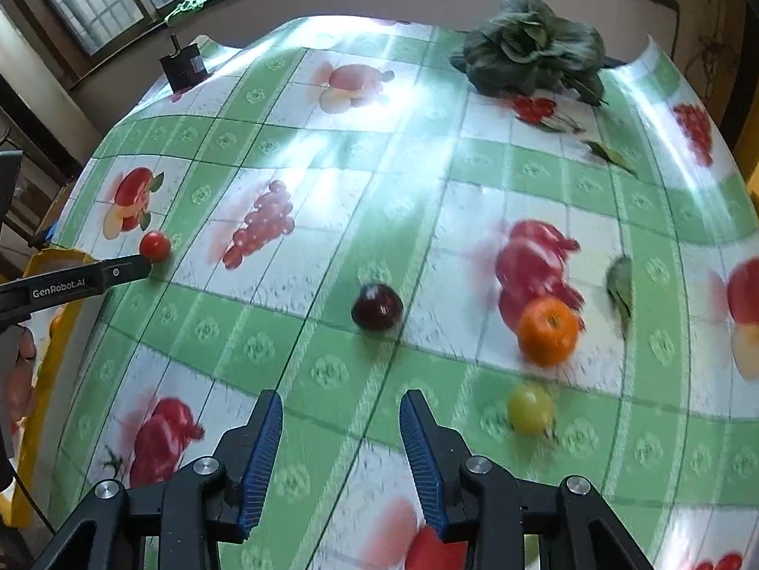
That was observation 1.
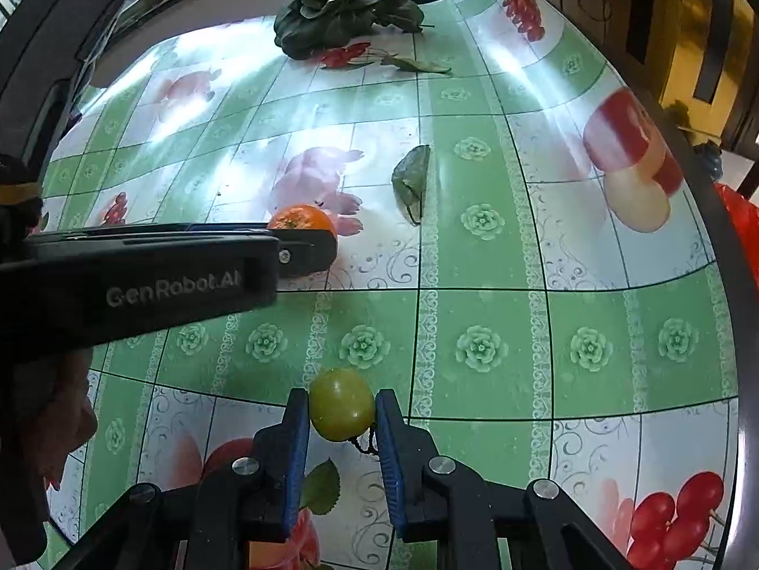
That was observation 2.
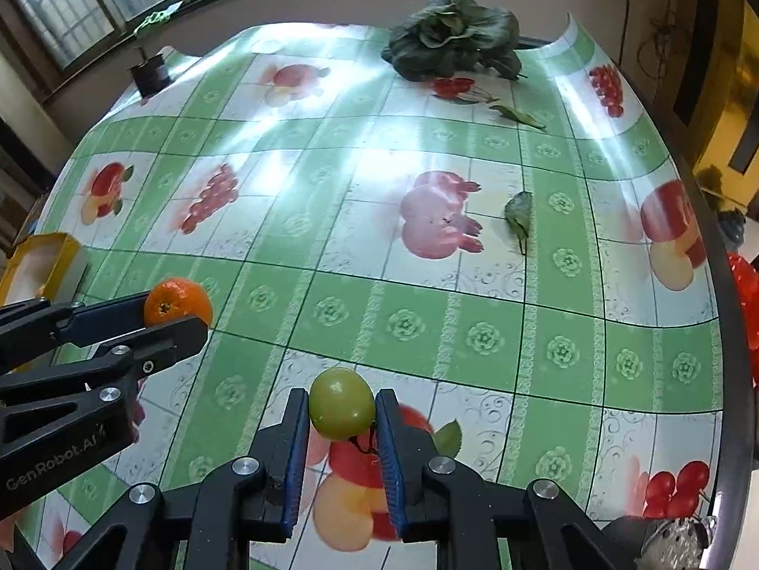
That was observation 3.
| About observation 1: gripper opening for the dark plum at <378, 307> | 0.028 m |
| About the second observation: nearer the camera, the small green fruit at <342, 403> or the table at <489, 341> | The small green fruit |
